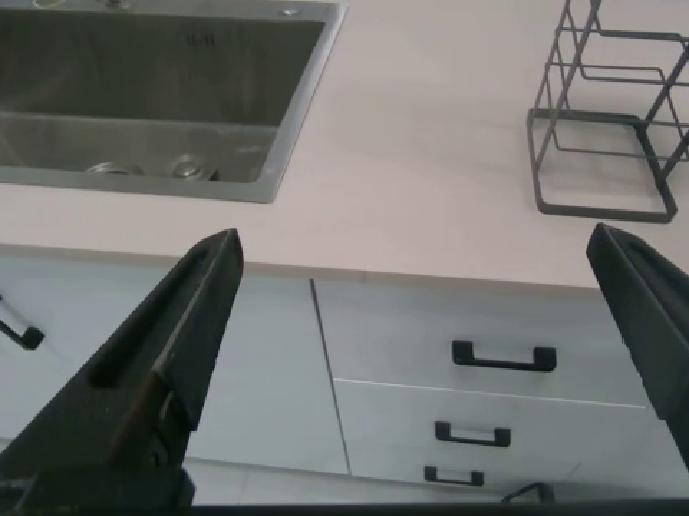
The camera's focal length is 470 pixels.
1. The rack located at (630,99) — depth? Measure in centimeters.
53.4
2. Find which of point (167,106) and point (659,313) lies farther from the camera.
point (167,106)
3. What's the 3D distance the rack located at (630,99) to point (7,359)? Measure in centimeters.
82.9
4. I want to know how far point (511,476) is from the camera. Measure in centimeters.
77.3
